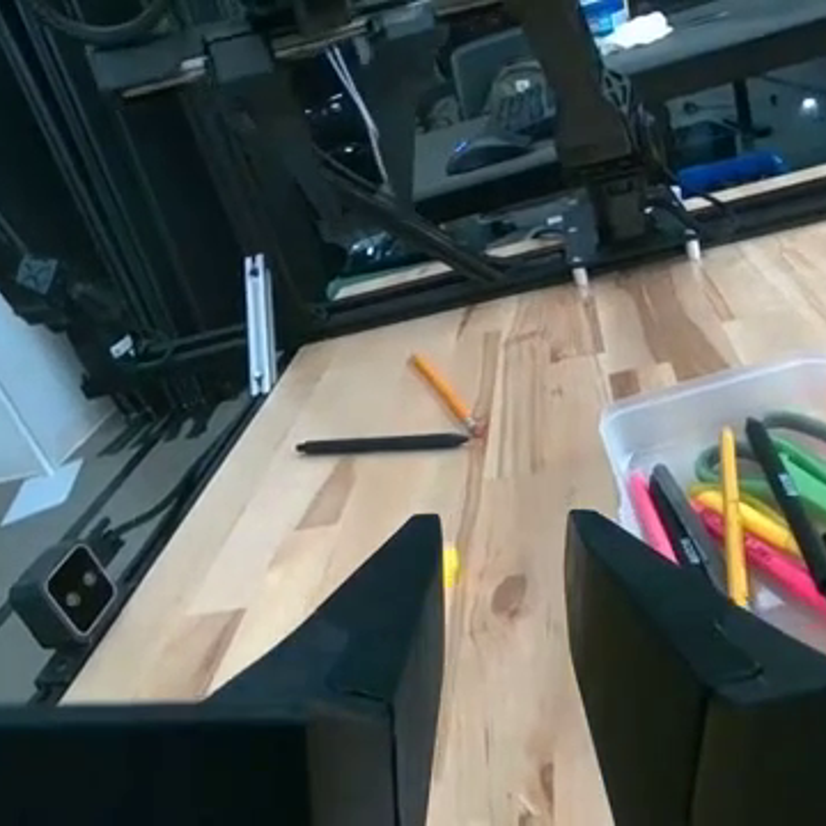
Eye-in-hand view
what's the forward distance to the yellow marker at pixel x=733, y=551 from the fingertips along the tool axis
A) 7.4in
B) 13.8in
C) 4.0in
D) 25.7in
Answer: A
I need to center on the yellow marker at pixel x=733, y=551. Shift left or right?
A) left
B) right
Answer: B
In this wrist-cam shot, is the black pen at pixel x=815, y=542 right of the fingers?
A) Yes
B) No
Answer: A
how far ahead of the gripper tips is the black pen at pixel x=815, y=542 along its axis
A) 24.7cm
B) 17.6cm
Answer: B
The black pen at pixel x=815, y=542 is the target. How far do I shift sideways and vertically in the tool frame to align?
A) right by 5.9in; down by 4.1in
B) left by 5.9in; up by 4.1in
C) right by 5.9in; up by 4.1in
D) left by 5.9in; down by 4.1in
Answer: A
